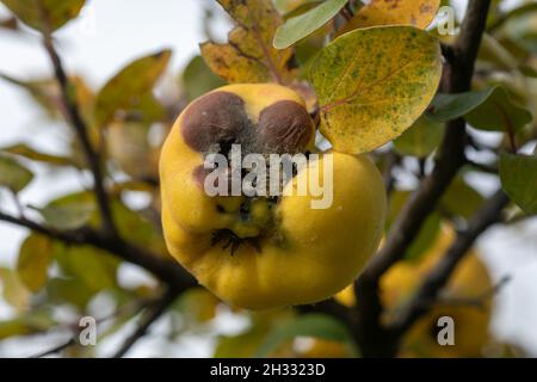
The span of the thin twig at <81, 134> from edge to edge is 0.6 cm.
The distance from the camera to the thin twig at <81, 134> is 65.2 cm.
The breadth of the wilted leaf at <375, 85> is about 4.2 cm.
